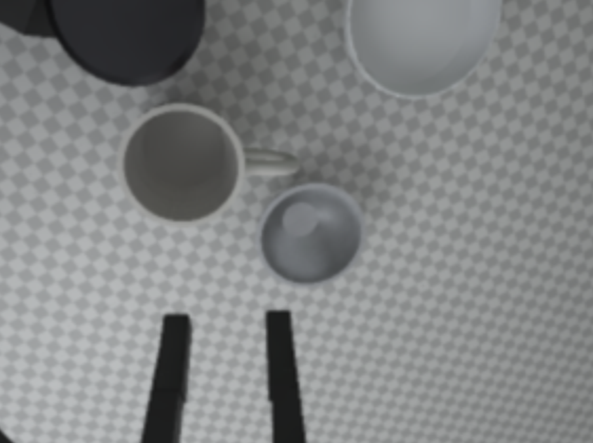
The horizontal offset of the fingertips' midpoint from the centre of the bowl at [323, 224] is 3.4 inches.
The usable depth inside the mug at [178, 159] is 2.4 inches.
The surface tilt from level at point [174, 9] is 0°.
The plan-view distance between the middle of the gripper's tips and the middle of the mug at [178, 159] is 0.8 inches.
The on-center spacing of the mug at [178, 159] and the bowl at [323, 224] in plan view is 4.1 inches.
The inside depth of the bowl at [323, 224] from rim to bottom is 1.5 inches.
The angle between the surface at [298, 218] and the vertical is 89°.
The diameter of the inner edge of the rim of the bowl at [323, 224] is 2.9 inches.
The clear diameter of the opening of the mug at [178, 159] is 2.6 inches.
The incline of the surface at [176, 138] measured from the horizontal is 0°.
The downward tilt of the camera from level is 66°.
